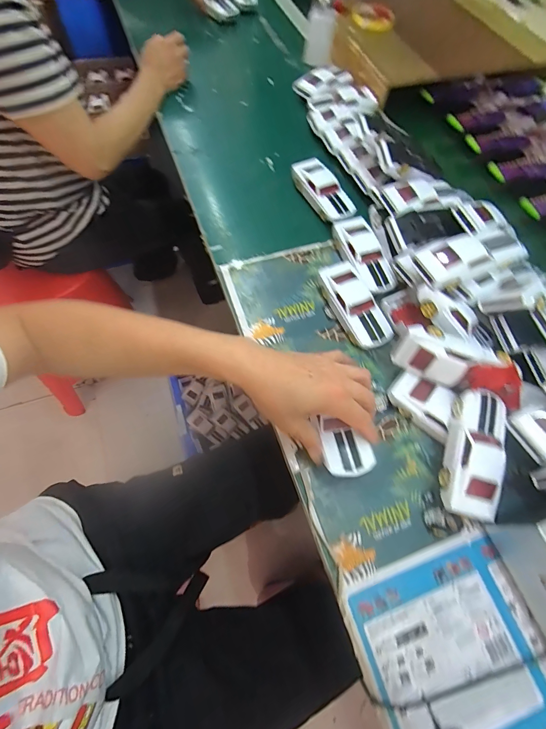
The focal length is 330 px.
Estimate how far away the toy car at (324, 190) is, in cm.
54.3
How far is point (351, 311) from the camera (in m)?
0.43
